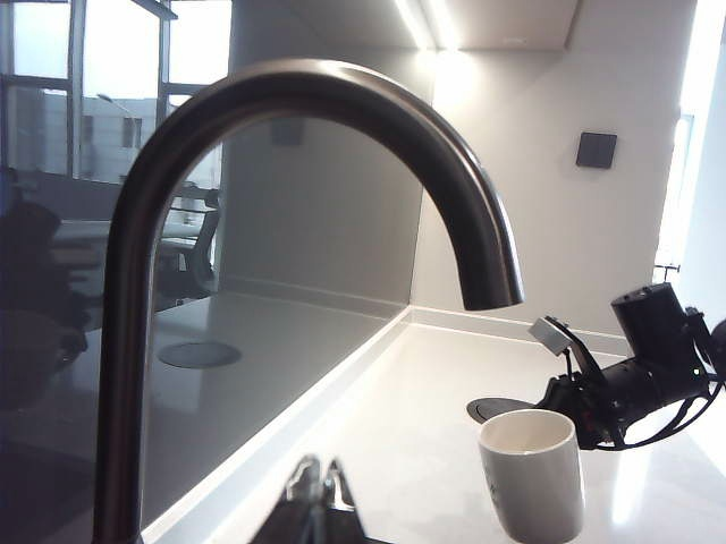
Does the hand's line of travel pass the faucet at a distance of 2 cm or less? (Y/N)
N.
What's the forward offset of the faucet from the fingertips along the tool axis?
About 15 cm, forward only.
